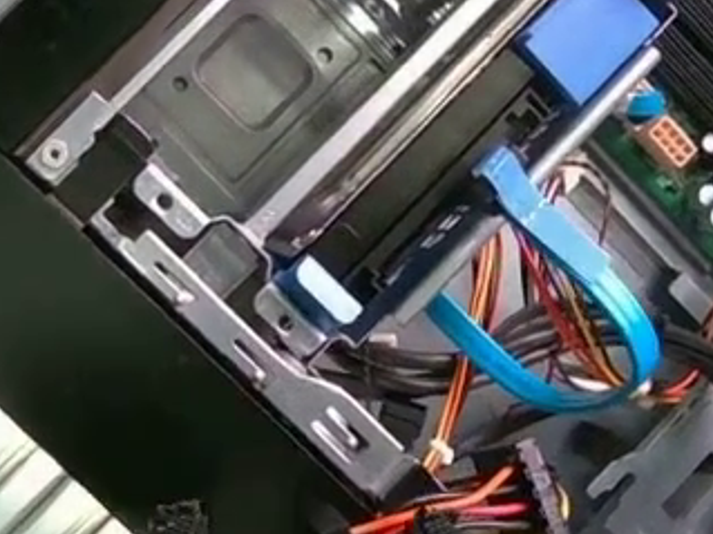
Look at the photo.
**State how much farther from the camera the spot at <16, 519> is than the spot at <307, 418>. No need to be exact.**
approximately 15 cm

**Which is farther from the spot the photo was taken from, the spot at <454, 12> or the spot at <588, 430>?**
the spot at <588, 430>

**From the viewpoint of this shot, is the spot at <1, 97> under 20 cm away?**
yes

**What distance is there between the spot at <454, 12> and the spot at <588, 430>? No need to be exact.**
approximately 23 cm

